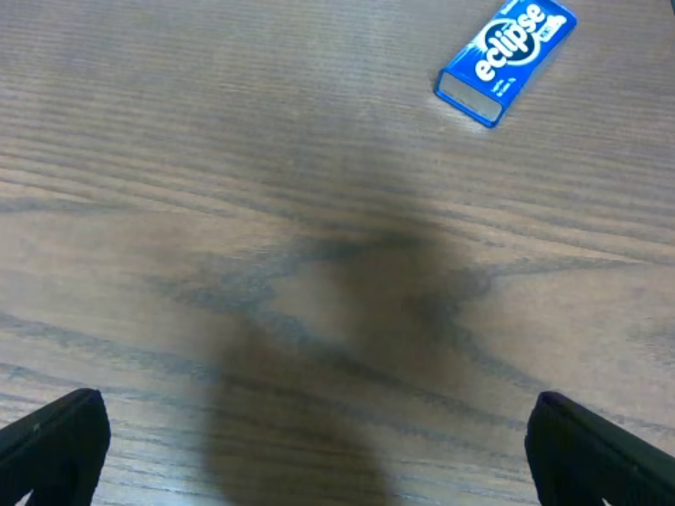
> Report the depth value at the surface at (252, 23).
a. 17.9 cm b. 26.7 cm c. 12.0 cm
b. 26.7 cm
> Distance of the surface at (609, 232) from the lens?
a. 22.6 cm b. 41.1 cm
a. 22.6 cm
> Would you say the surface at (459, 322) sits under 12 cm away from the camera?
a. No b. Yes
a. No
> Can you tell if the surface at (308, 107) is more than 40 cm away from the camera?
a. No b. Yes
a. No
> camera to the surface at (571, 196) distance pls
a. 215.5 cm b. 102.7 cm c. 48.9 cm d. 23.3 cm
d. 23.3 cm
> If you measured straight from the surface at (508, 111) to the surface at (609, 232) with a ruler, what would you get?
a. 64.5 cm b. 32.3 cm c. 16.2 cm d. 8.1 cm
d. 8.1 cm
